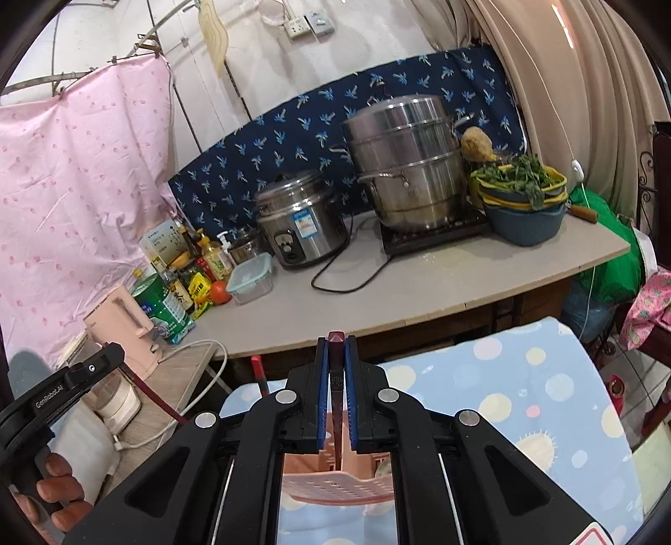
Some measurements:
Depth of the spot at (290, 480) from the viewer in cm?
~18.6 cm
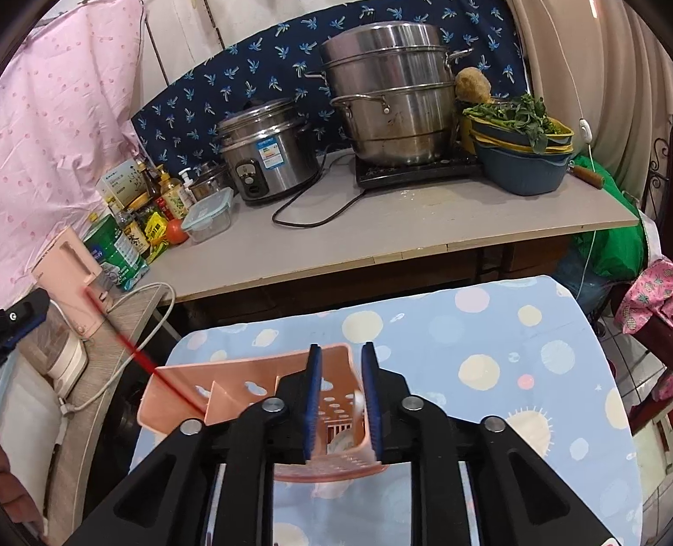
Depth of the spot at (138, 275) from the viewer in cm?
~62.0 cm
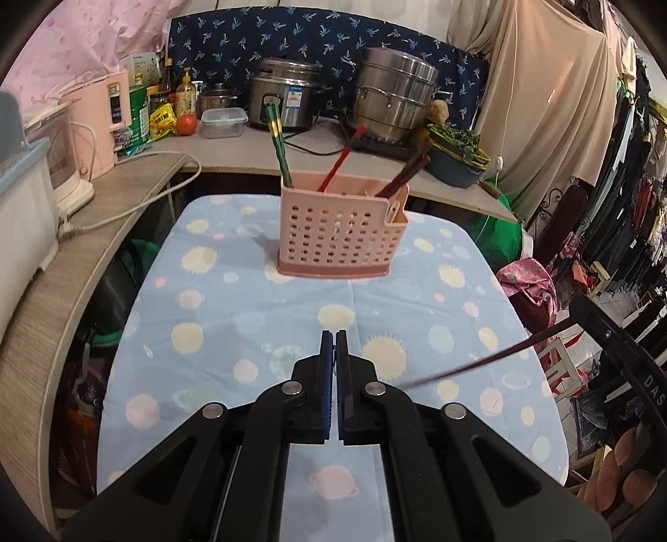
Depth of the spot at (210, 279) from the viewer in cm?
~35.5 cm
